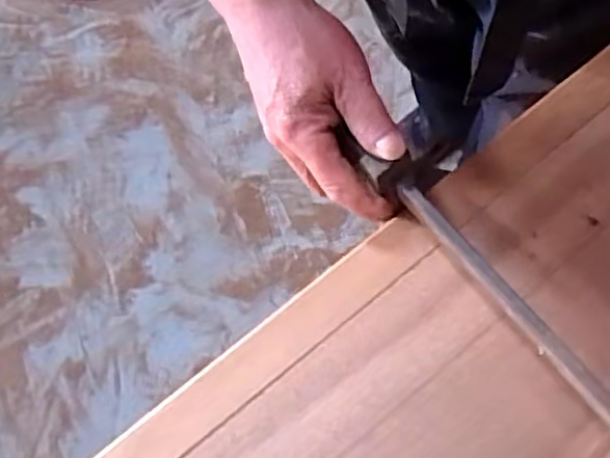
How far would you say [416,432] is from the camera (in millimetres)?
401

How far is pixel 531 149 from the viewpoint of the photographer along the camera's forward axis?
44.8 centimetres

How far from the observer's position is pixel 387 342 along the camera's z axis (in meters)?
0.418

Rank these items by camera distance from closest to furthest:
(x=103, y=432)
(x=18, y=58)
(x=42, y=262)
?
(x=103, y=432) < (x=42, y=262) < (x=18, y=58)

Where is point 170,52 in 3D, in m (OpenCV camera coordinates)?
(-0.251, -0.343, 1.418)

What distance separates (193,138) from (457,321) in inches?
39.64

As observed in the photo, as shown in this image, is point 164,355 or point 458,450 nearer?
point 458,450

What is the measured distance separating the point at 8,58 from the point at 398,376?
1.286m

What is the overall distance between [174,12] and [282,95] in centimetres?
115.2

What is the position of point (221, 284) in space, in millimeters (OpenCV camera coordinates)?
(-133, 92, 1243)

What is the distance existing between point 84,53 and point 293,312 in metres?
1.155

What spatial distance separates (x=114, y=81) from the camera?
4.649ft

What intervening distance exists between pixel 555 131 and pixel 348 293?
173mm

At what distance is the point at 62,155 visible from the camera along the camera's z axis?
137.0cm

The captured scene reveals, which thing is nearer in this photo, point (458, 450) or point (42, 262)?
point (458, 450)

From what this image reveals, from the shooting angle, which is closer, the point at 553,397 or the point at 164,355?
the point at 553,397

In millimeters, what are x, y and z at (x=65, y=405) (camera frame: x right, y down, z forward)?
(-370, 279, 1213)

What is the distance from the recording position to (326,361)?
422mm

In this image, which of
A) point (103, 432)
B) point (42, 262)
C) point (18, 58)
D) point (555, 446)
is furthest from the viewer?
point (18, 58)

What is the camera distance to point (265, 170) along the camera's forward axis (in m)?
1.306

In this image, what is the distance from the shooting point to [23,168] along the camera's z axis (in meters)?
1.381

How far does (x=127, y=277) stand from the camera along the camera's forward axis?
127.8 centimetres

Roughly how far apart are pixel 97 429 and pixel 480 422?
923mm
